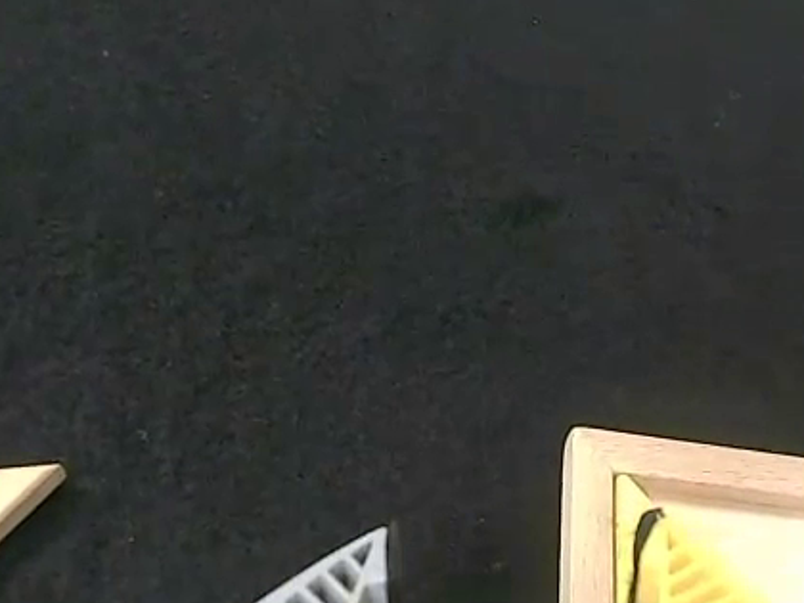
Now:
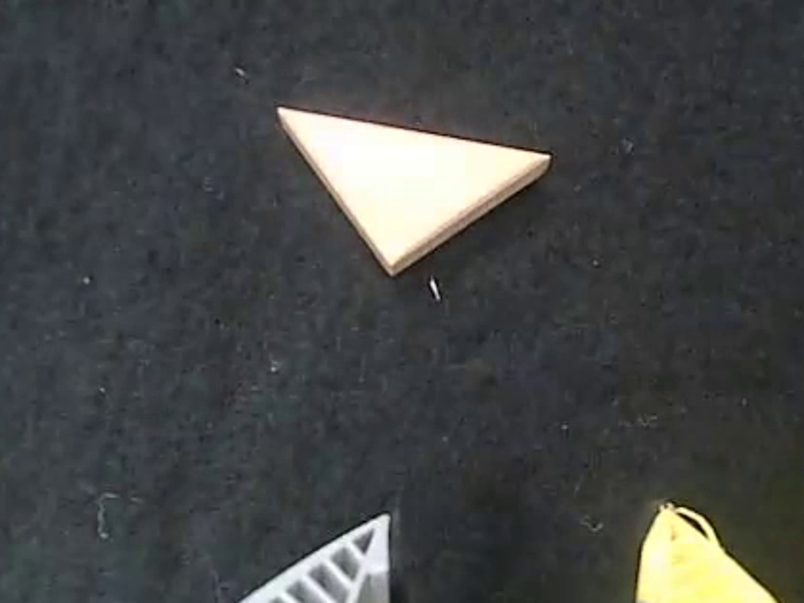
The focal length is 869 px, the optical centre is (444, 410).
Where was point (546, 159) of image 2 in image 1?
[57, 467]
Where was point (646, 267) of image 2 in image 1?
[177, 530]
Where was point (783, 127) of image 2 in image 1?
[274, 387]
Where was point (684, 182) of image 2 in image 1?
[198, 451]
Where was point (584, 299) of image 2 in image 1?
[125, 575]
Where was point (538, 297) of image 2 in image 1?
[80, 585]
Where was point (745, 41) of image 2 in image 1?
[228, 329]
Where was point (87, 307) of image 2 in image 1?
out of view
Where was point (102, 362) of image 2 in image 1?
out of view
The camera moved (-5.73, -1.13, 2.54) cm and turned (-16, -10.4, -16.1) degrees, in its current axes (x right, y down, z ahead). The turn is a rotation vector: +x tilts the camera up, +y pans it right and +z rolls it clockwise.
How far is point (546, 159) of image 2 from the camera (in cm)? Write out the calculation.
In image 1: (57, 467)
Lens distortion: small
With the camera's turn undone = (57, 467) rotated by (16, 10.4, 16.1) degrees = (255, 141)
Parallax in x = 255 - 546 = -291 px
Pixels from centre = 255 - 444 = -189 px
Depth = (focal length × move right - pixels from centre × move ahead) / parallax = (869 × (-5.73) - (-189) × 2.54) / (-291) = (-4979.37 - (-480.06)) / (-291) = -4499.31 / (-291) = 15.5 cm
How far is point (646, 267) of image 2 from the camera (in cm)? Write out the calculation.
In image 1: (177, 530)
Lens distortion: small
With the camera's turn undone = (177, 530) rotated by (16, 10.4, 16.1) degrees = (351, 233)
Parallax in x = 351 - 646 = -295 px
Pixels from centre = 351 - 444 = -93 px
Depth = (focal length × move right - pixels from centre × move ahead) / parallax = (869 × (-5.73) - (-93) × 2.54) / (-295) = (-4979.37 - (-236.22)) / (-295) = -4743.15 / (-295) = 16.1 cm
